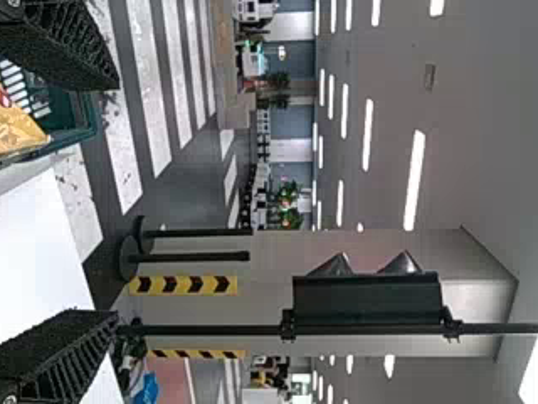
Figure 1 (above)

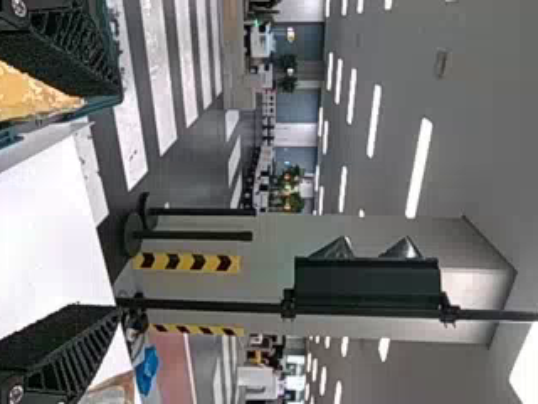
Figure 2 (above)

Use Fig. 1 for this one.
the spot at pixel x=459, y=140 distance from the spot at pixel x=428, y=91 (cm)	91
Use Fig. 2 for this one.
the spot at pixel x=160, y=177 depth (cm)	324
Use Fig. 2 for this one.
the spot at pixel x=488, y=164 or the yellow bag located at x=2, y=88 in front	yellow bag located at x=2, y=88
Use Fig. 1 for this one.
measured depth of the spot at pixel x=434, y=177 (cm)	379
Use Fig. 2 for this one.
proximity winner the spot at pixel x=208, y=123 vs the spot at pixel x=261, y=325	spot at pixel x=261, y=325
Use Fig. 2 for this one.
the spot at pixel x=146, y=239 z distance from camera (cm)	279
